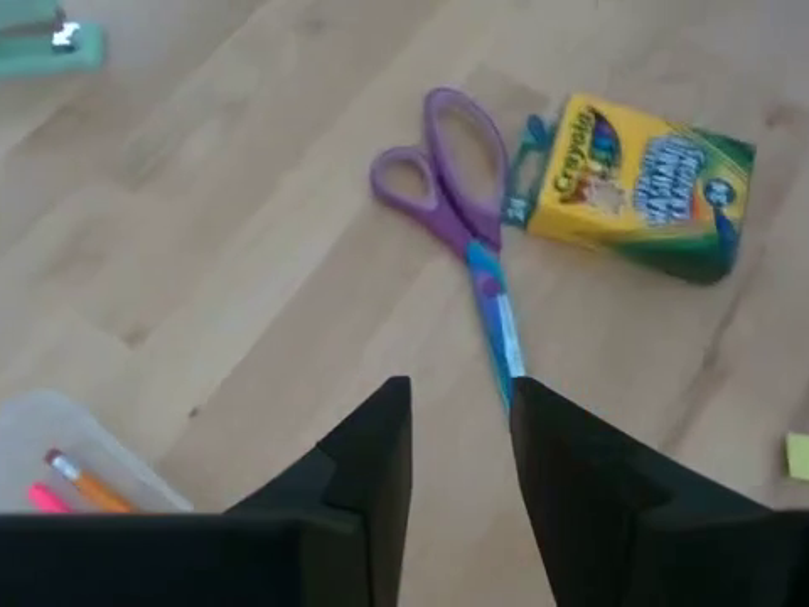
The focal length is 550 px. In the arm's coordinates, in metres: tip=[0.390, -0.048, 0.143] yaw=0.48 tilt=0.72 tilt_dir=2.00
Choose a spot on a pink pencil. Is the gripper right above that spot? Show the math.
Pink pencil: at (44, 498)
Going straight down, the gripper lands at: (424, 469)
Offset right in the image: about -0.168 m
Offset up in the image: about -0.013 m
Image right, in the arm's axes = (cos(yaw), sin(yaw)) = (cos(0.48), sin(0.48)) = (0.887, 0.462)
Image up, in the arm's axes = (-sin(yaw), cos(yaw)) = (-0.462, 0.887)
Move = offset right * image right + offset up * image up = -0.168 * (0.887, 0.462) + (-0.013) * (-0.462, 0.887) = (-0.143, -0.089) m
New position = tip + move = (0.390, -0.048) + (-0.143, -0.089) = (0.247, -0.137) m
Distance to move = sqrt((-0.143)^2 + (-0.089)^2) = 0.168 m
Lined up (within 0.02 m)? 0.168 >= 0.02, so no
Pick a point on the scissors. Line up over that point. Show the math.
Scissors: at (455, 213)
Going straight down, the gripper lands at: (424, 469)
Offset right in the image: about 0.018 m
Offset up in the image: about 0.127 m
Image right, in the arm's axes = (cos(yaw), sin(yaw)) = (cos(0.48), sin(0.48)) = (0.887, 0.462)
Image up, in the arm's axes = (-sin(yaw), cos(yaw)) = (-0.462, 0.887)
Move = offset right * image right + offset up * image up = 0.018 * (0.887, 0.462) + 0.127 * (-0.462, 0.887) = (-0.043, 0.121) m
New position = tip + move = (0.390, -0.048) + (-0.043, 0.121) = (0.347, 0.073) m
Distance to move = sqrt((-0.043)^2 + 0.121^2) = 0.128 m
Already lined up (within 0.02 m)? 0.128 >= 0.02, so no
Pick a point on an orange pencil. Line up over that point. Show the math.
Orange pencil: at (85, 481)
Going straight down, the gripper lands at: (424, 469)
Offset right in the image: about -0.153 m
Offset up in the image: about -0.006 m
Image right, in the arm's axes = (cos(yaw), sin(yaw)) = (cos(0.48), sin(0.48)) = (0.887, 0.462)
Image up, in the arm's axes = (-sin(yaw), cos(yaw)) = (-0.462, 0.887)
Move = offset right * image right + offset up * image up = -0.153 * (0.887, 0.462) + (-0.006) * (-0.462, 0.887) = (-0.133, -0.076) m
New position = tip + move = (0.390, -0.048) + (-0.133, -0.076) = (0.257, -0.124) m
Distance to move = sqrt((-0.133)^2 + (-0.076)^2) = 0.153 m
Already lined up (within 0.02 m)? 0.153 >= 0.02, so no
